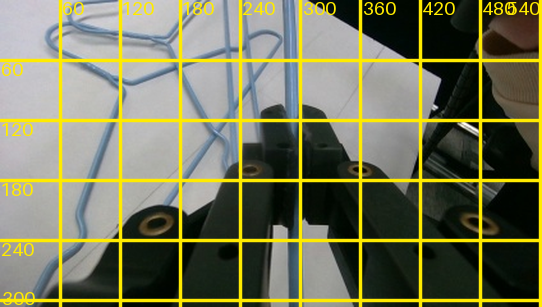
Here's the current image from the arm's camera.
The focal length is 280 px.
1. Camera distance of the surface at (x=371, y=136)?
~13.2 inches
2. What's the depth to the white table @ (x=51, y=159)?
~8.7 inches
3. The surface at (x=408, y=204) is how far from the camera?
~2.6 inches
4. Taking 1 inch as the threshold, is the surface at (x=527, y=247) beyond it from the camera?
yes
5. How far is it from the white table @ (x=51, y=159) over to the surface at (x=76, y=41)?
~5.7 inches
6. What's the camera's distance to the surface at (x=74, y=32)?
~11.6 inches
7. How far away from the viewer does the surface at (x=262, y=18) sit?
~15.9 inches
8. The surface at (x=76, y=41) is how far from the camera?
~11.4 inches
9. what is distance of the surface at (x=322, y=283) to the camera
~9.0 inches
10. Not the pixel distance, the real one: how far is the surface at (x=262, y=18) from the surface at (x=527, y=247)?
~16.4 inches
